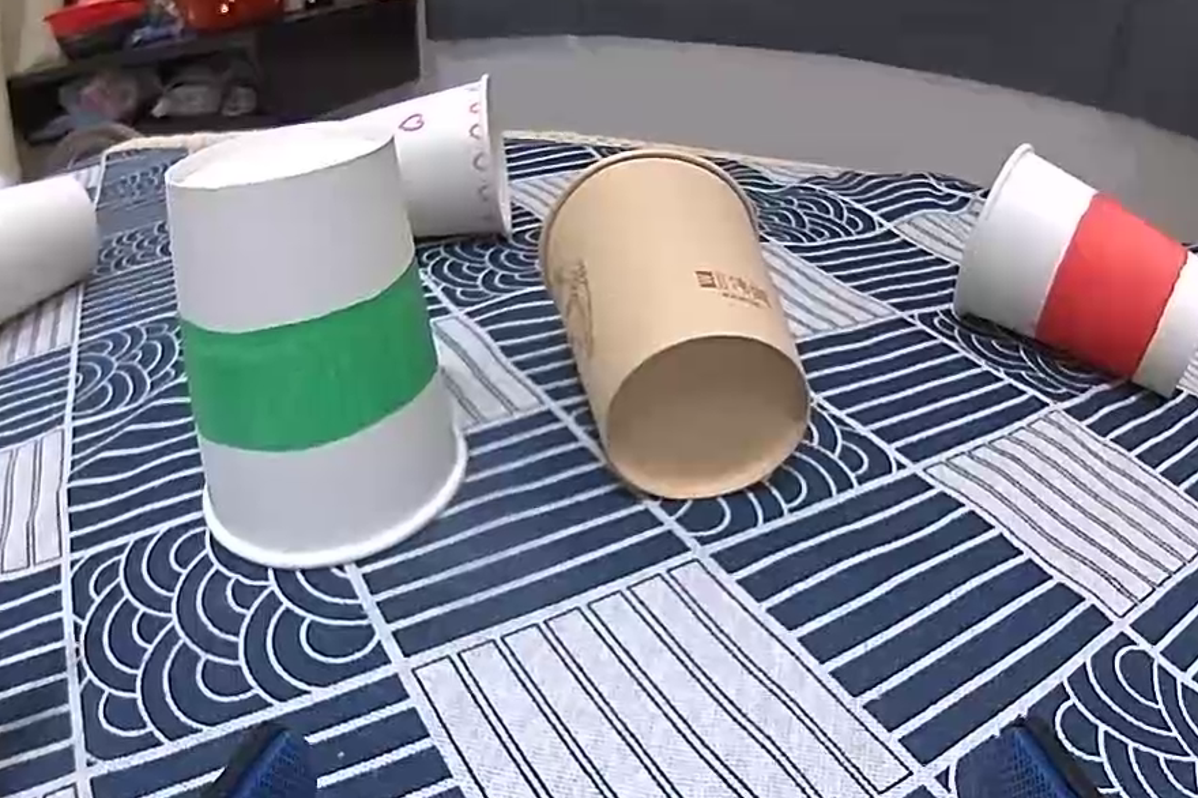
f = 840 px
[request] Spin the picture half a turn in its own plane. Which side of the brown cup at (x=685, y=326) is the red-banded cup at (x=1093, y=271) on then, right or left?
A. right
B. left
[reply] B. left
[request] Suppose an object were set at the exact midpoint of the brown cup at (x=685, y=326) and the red-banded cup at (x=1093, y=271). Would it show up right of the brown cup at (x=685, y=326) in the image?
A. no
B. yes
[reply] B. yes
